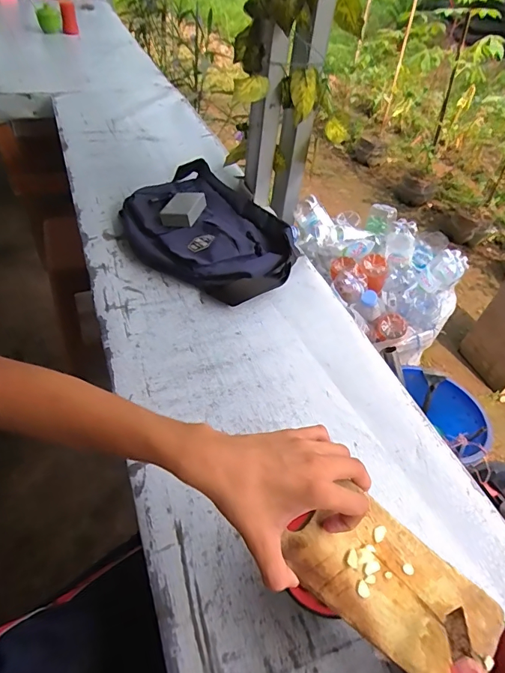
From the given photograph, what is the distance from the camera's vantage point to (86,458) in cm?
131.6

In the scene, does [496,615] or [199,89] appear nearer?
[496,615]

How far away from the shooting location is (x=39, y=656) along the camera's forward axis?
450 mm

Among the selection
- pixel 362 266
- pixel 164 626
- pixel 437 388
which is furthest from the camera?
pixel 437 388

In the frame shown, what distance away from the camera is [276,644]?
0.412 metres

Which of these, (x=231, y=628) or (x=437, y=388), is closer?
(x=231, y=628)

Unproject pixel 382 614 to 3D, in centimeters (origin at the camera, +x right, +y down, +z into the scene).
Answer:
(10.8, 23.2, 34.8)

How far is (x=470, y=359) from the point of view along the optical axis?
1891 mm

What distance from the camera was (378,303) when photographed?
0.925 m

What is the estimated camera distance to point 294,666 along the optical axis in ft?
1.315

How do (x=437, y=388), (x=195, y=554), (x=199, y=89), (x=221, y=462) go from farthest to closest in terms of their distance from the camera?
(x=199, y=89), (x=437, y=388), (x=195, y=554), (x=221, y=462)

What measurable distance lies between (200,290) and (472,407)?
0.690 metres

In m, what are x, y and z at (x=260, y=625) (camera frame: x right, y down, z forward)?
(0.008, 0.291, 0.422)

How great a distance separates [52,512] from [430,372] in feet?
3.768

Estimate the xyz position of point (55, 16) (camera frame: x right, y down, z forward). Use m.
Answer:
(-0.991, -1.614, 2.108)

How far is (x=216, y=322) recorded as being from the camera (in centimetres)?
70.4

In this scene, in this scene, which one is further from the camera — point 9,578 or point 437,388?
point 9,578

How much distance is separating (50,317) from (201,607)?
1.753 m

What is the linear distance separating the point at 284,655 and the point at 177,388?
0.340 metres

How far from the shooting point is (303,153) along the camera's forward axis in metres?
0.902

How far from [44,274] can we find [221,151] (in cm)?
108.7

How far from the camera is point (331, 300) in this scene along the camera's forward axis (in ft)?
2.481

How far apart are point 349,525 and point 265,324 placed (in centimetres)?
41.1
